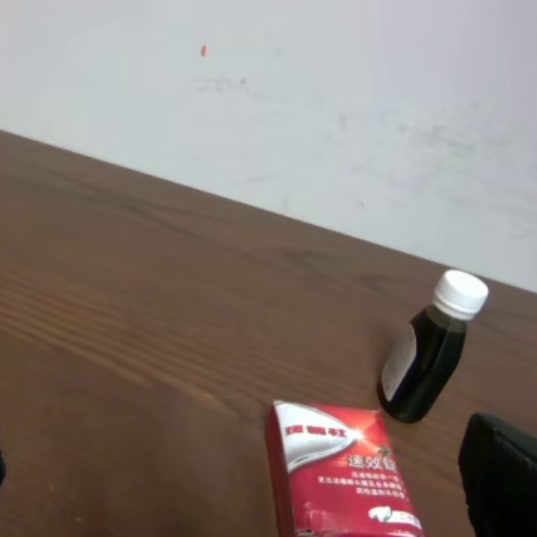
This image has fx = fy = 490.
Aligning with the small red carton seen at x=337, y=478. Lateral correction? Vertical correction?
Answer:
Right 6.3 cm, then down 13.8 cm
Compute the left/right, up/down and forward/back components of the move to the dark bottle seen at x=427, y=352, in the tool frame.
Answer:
Right 14.1 cm, then down 12.3 cm, then forward 19.9 cm
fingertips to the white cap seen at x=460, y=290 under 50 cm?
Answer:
Yes
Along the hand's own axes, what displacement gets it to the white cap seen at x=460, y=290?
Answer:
Right 15.4 cm, then down 7.5 cm, then forward 20.1 cm
